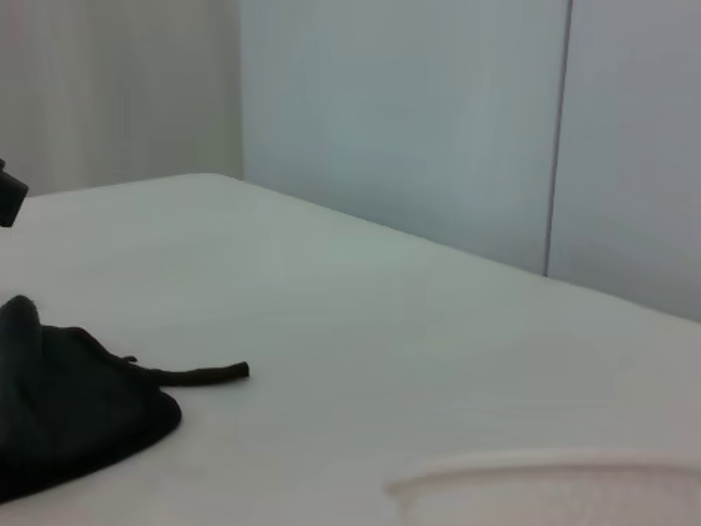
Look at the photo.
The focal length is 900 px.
For this image, determine the depth of pixel (513, 360). Use cm.
Approx. 45.9 centimeters
Depth to pixel (561, 47), please. Use cm.
Approx. 58.3 centimeters
Between pixel (208, 11) and pixel (38, 410), what's closest to the camera?
Pixel (38, 410)
How much distance separates the camera from pixel (374, 520)? Use cm.
Approx. 32.2 centimeters
Is pixel (634, 84) nearer to the point the photo was taken from than pixel (341, 217)? (yes/no)
Yes
